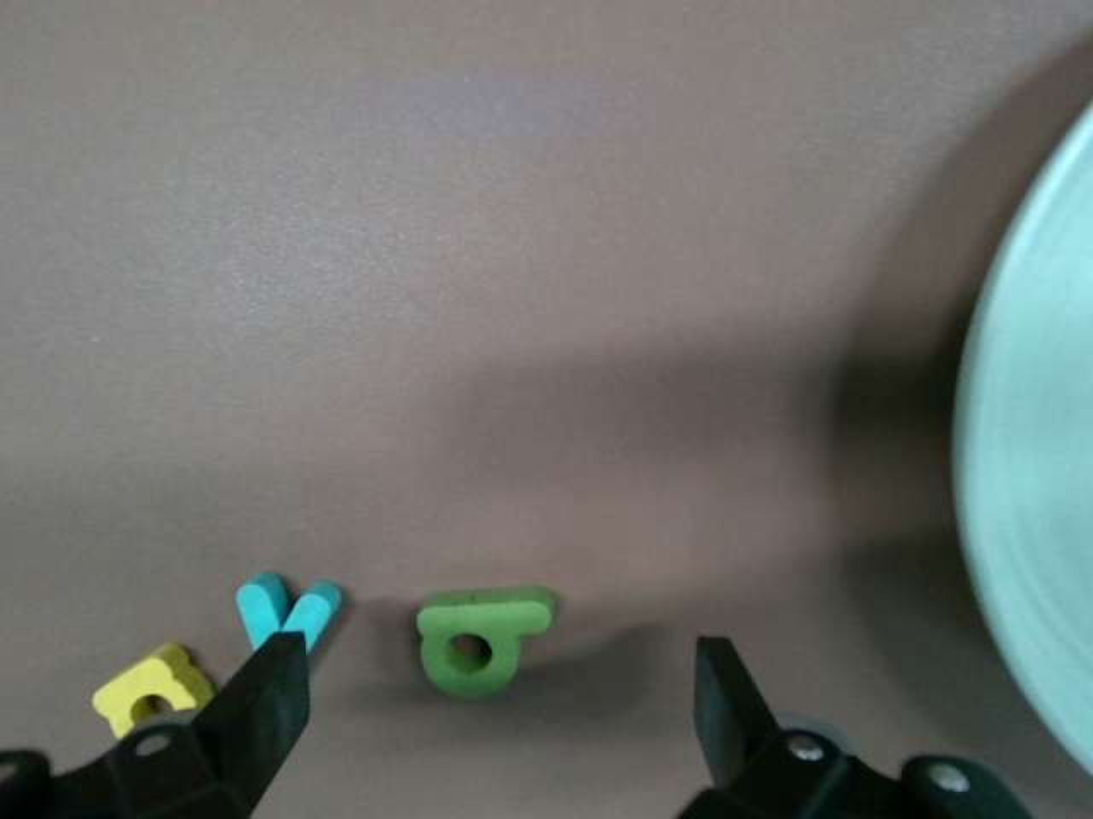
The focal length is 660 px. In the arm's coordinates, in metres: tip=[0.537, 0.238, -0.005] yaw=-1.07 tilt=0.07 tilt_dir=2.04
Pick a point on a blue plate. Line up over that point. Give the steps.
Blue plate: at (1022, 444)
Going straight down, the gripper lands at: (507, 652)
Offset right in the image: about 0.116 m
Offset up in the image: about 0.053 m
Image right, in the arm's axes = (cos(yaw), sin(yaw)) = (cos(-1.07), sin(-1.07)) = (0.480, -0.877)
Image up, in the arm's axes = (-sin(yaw), cos(yaw)) = (0.877, 0.480)
Move = offset right * image right + offset up * image up = 0.116 * (0.480, -0.877) + 0.053 * (0.877, 0.480) = (0.102, -0.076) m
Target = tip + move = (0.537, 0.238) + (0.102, -0.076) = (0.639, 0.162) m
Distance to move = sqrt(0.102^2 + (-0.076)^2) = 0.127 m
Lined up already (within 0.02 m)? 0.127 >= 0.02, so no
